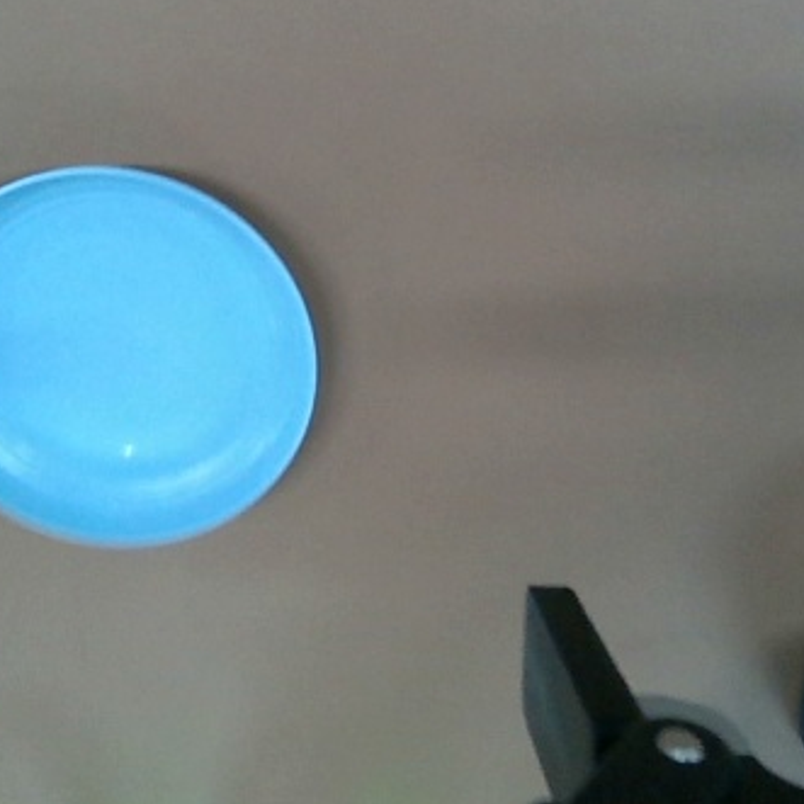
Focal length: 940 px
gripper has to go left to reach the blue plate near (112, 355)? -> Yep.
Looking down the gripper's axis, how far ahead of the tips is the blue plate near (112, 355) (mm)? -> 304
